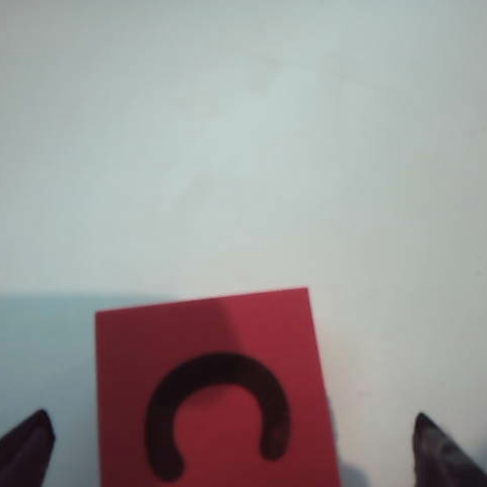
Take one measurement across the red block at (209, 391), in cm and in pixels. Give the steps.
Physical size ≈ 4.9 cm
Endpoints: (99, 396), (323, 387)
Size in pixels = √((323 - 99)² + (396 - 387)²) = 224 px
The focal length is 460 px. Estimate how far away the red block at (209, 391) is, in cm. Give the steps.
Depth = focal length · physical size / size in pixels = 460 · 4.9 / 224 = 10.1 cm
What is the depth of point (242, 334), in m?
0.107
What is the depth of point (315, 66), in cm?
18.9
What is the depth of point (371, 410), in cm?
15.4
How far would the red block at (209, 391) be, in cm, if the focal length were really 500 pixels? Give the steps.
Depth = focal length · physical size / size in pixels = 500 · 4.9 / 224 = 10.9 cm
